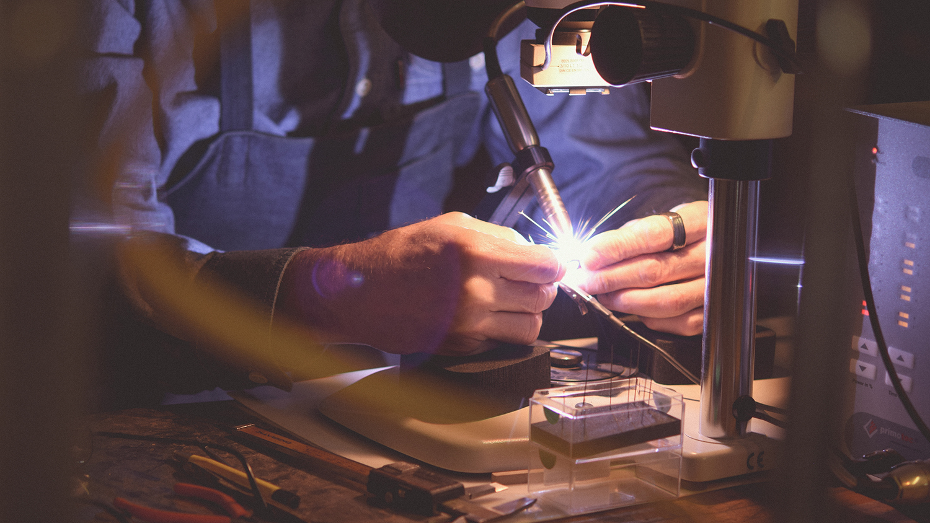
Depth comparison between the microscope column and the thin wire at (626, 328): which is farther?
The thin wire.

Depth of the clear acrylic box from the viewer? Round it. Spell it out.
Forty-four centimetres.

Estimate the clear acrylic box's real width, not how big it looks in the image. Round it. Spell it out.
Seven centimetres.

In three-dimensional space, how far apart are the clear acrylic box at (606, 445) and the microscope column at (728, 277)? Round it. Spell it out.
Ten centimetres.

